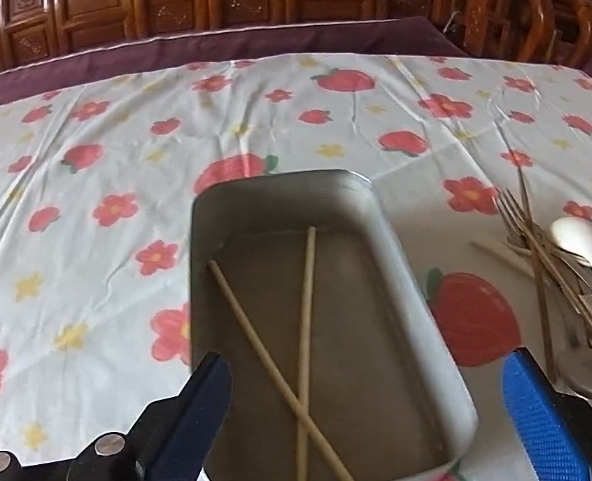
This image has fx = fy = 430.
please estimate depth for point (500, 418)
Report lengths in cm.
21.3 centimeters from the camera.

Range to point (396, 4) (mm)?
Looks like 1123 millimeters.

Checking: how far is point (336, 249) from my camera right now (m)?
Maybe 0.315 meters.

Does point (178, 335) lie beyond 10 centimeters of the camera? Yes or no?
yes

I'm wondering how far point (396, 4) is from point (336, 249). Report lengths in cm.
About 110.5 centimeters, straight-line.

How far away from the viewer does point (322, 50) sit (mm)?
Somewhere near 930 millimeters.

